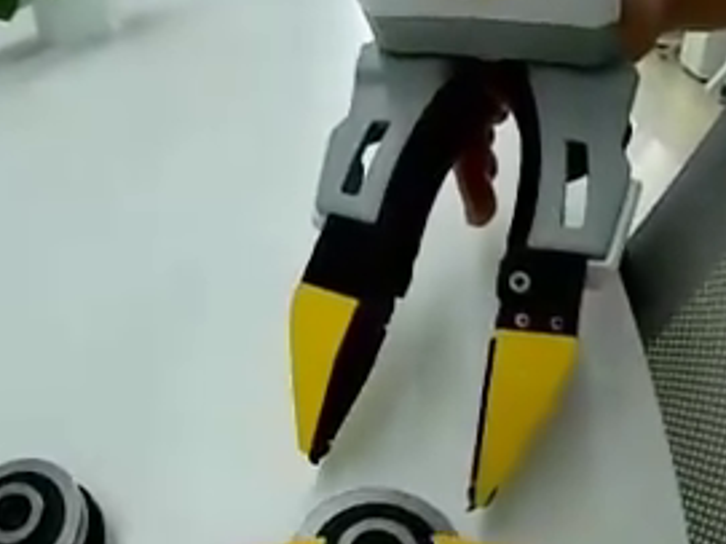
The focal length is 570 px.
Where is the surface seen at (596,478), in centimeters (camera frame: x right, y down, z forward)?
(7.2, 6.4, 15.8)

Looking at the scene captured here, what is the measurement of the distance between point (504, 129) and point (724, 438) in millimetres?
263

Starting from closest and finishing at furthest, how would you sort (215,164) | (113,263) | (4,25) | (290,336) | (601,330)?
1. (290,336)
2. (601,330)
3. (113,263)
4. (215,164)
5. (4,25)

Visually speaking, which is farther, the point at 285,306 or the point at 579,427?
the point at 285,306

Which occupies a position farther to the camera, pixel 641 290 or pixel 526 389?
pixel 641 290

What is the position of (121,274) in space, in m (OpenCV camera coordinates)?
(-0.108, 0.001, 0.239)

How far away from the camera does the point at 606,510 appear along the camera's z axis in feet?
0.486

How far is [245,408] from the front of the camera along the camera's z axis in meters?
0.181

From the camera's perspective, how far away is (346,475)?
161 mm

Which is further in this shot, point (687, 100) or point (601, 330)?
point (687, 100)

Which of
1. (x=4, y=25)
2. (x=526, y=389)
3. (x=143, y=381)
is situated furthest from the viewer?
(x=4, y=25)

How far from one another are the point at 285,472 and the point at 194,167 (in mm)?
219

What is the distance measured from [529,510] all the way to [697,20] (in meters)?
0.233

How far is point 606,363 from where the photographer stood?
200 mm

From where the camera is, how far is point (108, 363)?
195 millimetres

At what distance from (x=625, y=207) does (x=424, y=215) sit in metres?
0.064

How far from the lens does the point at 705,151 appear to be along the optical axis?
22.6 cm

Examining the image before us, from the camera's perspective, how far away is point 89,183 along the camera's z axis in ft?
1.026

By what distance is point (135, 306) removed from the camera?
0.726 feet

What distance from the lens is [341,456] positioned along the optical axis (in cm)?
16.6

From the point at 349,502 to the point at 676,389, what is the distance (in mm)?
158

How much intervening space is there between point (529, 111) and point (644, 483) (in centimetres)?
12.2

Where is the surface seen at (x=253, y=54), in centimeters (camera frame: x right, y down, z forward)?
(-11.3, -21.9, 54.0)
